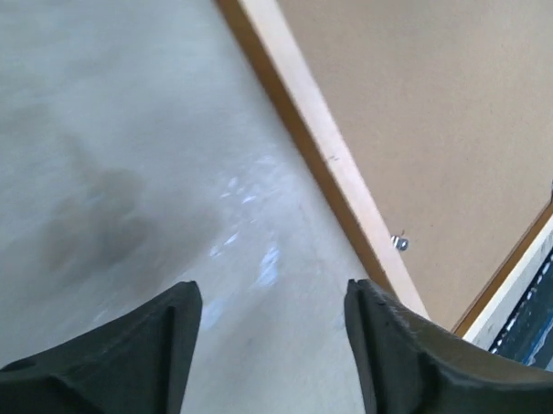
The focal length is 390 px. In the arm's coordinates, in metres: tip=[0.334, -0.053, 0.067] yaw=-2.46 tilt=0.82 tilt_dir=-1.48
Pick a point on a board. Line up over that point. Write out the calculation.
Board: at (448, 100)
Spot straight below the gripper: (225, 258)
Gap right in the image ≈ 0.155 m
Gap up in the image ≈ 0.084 m
Image right, in the arm's axes = (cos(yaw), sin(yaw)) = (cos(-2.46), sin(-2.46)) = (-0.777, -0.630)
Image up, in the arm's axes = (-sin(yaw), cos(yaw)) = (0.630, -0.777)
Move = gap right · image right + gap up · image up = 0.155 · (-0.777, -0.630) + 0.084 · (0.630, -0.777) = (-0.068, -0.163) m
New position = tip + move = (0.334, -0.053) + (-0.068, -0.163) = (0.266, -0.216) m
Distance to move = √((-0.068)² + (-0.163)²) = 0.177 m
Lined up before the move (within 0.02 m)? 0.177 ≥ 0.02, so no
